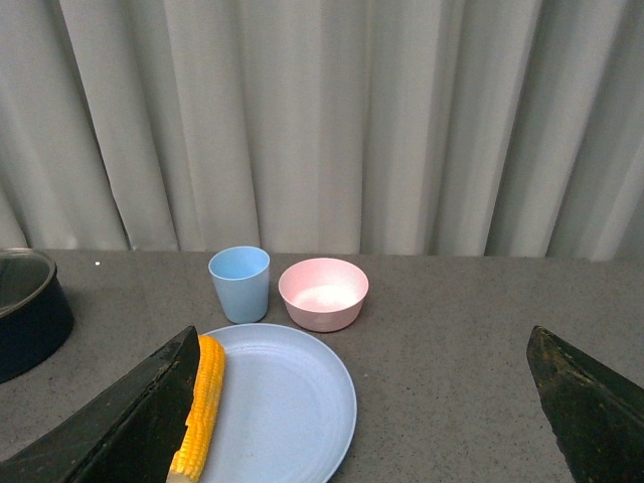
The gripper is lined up with the corn once it moves 12 cm to the left and 25 cm down.
